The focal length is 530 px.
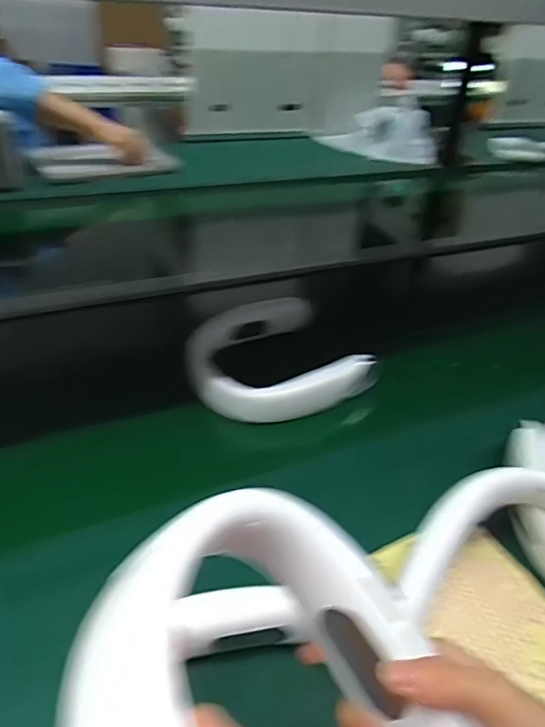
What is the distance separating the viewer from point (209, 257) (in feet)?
6.07

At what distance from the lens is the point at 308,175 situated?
1.75 meters

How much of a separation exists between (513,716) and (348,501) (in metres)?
0.67

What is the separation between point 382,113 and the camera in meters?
1.58

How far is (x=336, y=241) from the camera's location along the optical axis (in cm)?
186.7

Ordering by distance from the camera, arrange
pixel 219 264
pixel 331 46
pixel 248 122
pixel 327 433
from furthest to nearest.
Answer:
1. pixel 219 264
2. pixel 248 122
3. pixel 331 46
4. pixel 327 433

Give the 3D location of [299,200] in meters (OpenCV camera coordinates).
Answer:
(0.092, -0.556, 1.794)

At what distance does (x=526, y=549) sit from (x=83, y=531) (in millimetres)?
418

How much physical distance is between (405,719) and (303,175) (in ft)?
5.54

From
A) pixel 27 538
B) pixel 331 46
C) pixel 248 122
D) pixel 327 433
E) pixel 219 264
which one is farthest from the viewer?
pixel 219 264

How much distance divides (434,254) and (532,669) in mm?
1452

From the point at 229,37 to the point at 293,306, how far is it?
1262mm

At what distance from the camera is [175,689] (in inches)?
6.31

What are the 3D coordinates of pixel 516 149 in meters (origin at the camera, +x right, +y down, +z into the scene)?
(0.779, -0.683, 1.687)

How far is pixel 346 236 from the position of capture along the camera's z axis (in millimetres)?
1867

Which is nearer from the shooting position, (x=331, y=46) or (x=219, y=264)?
(x=331, y=46)

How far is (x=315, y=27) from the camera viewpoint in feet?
4.92

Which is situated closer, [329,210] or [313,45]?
[313,45]

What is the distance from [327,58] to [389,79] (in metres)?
0.45

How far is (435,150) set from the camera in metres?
1.53

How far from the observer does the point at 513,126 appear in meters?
1.88

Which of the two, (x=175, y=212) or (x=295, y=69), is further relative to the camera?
(x=175, y=212)

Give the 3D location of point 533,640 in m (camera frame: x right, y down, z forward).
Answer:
(0.208, 0.220, 0.420)
